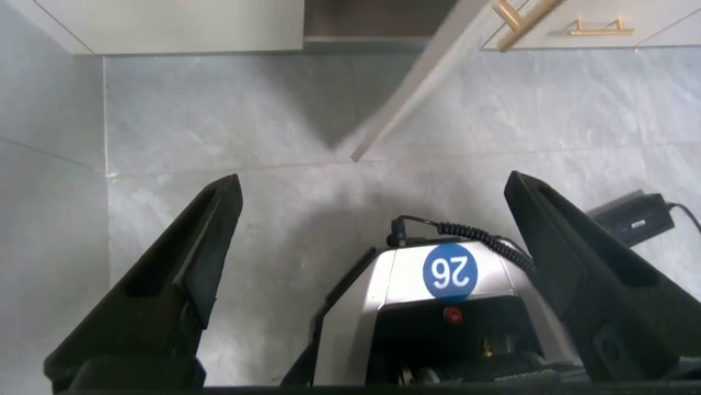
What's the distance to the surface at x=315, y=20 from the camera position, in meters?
0.745 meters
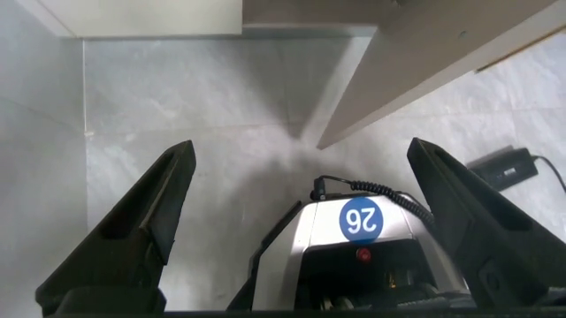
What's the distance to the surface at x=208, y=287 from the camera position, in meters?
0.842 meters
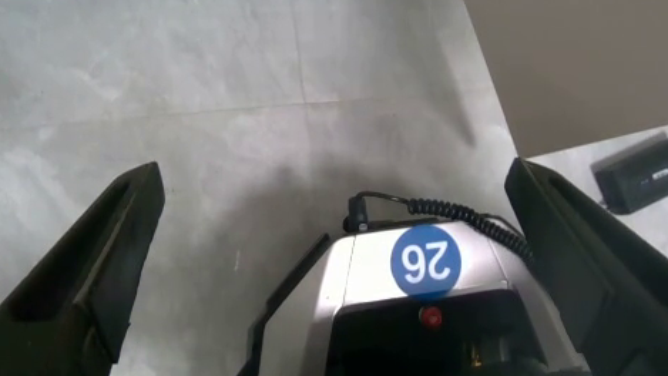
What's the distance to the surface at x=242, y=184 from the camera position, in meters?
0.846 meters
